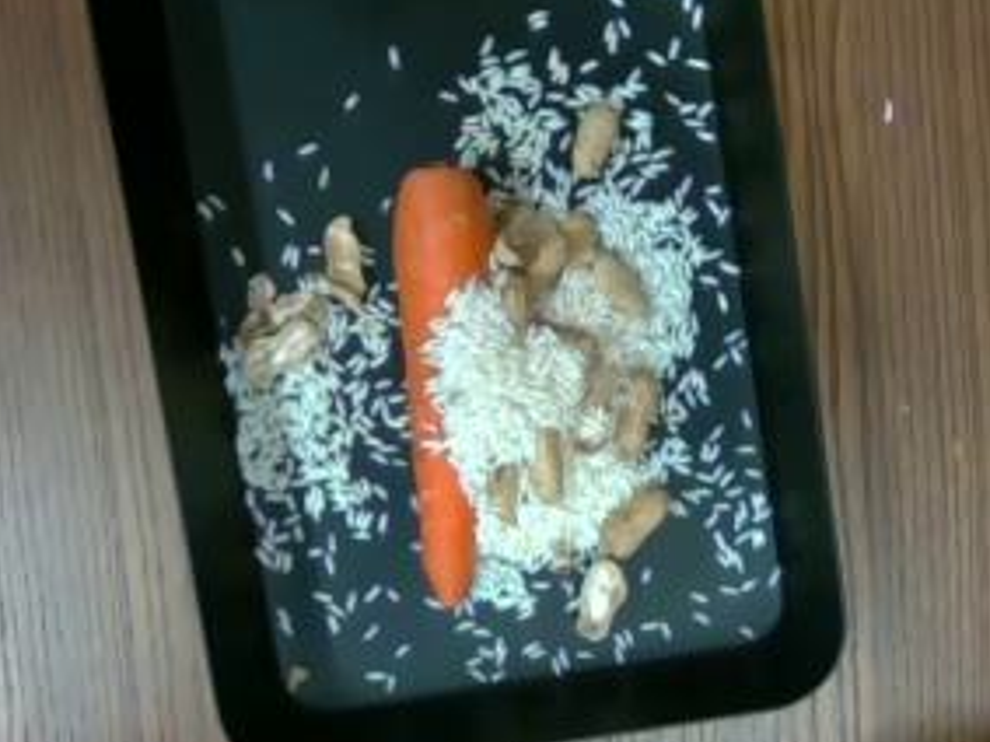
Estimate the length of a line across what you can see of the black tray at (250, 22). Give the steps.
Physical size ~ 20.4 cm
Opposite edges: (152, 324), (790, 233)
Apparent size = sqrt((790 - 152)**2 + (324 - 233)**2) = 644 px
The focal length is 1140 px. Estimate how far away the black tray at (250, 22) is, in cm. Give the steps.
Distance from the camera = focal length * physical size / apparent size = 1140 * 20.4 / 644 = 36.1 cm
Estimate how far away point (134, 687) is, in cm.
37.2
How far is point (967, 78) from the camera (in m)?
0.364
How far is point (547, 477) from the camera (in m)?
0.351
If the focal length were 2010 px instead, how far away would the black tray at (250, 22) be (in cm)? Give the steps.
Distance from the camera = focal length * physical size / apparent size = 2010 * 20.4 / 644 = 63.7 cm
